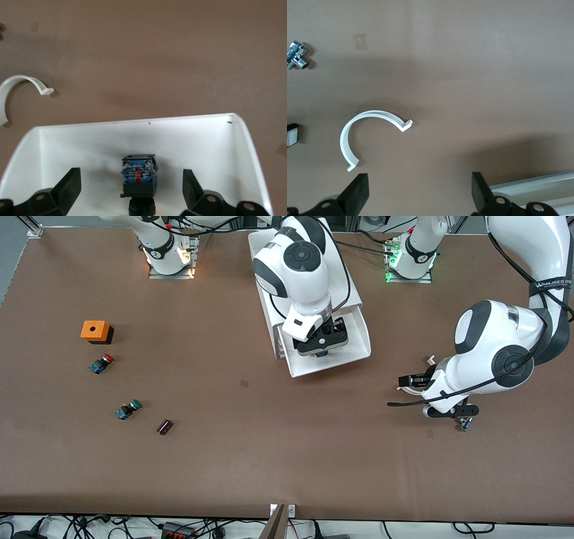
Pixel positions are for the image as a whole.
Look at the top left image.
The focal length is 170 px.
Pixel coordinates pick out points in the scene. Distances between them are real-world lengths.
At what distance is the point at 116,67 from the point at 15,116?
32.9 cm

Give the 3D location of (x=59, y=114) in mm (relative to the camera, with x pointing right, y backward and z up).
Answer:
(-229, -466, -17)

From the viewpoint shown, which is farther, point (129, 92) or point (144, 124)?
point (129, 92)

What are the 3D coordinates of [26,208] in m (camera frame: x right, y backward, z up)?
(-0.069, -0.100, -0.058)

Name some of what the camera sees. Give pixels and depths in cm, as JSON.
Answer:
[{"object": "yellow button", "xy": [122, 192], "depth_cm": 19.7}]

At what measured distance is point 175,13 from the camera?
41.1cm

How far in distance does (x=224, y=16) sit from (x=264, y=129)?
0.266 metres

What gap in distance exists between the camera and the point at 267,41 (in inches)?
14.69

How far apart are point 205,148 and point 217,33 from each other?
30.5 centimetres

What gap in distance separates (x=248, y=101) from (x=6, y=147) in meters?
0.651

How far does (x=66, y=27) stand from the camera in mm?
464

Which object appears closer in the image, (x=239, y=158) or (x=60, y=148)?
(x=239, y=158)

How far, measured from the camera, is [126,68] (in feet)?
1.416

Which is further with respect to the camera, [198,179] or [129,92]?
[129,92]

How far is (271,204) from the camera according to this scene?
37.0 centimetres

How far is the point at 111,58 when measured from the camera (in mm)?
439

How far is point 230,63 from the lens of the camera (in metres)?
0.387

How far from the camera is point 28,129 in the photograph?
0.486 metres
